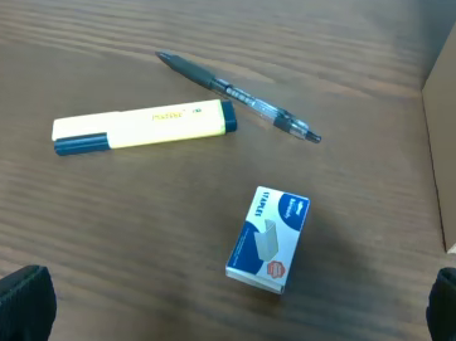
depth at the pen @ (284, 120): 11.0 in
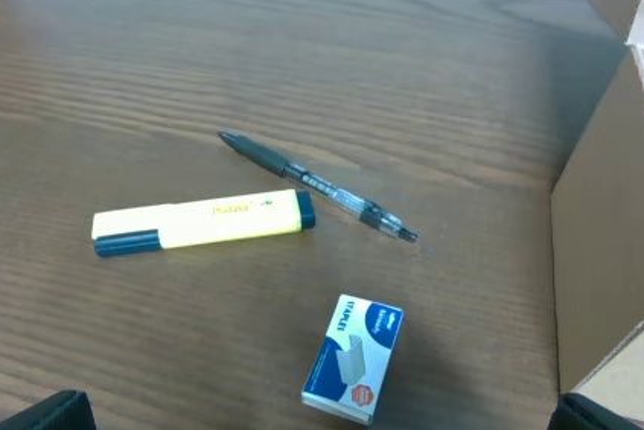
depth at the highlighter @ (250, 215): 10.5 in
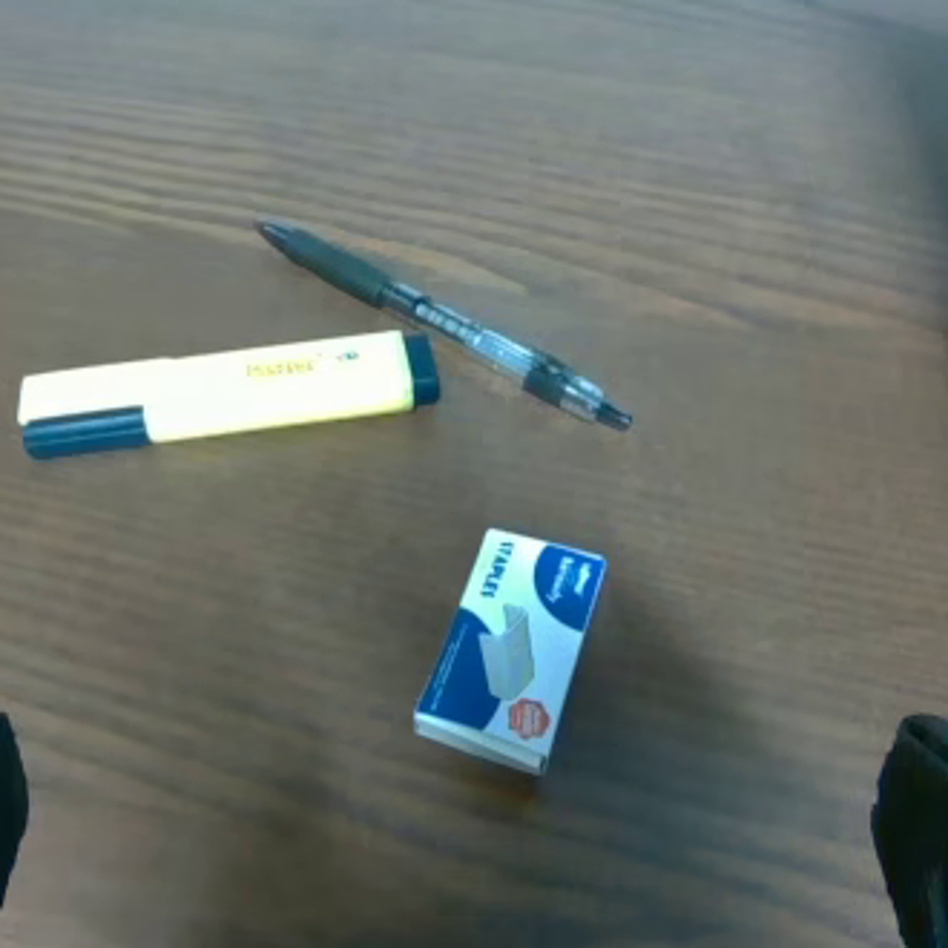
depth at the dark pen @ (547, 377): 11.0 in
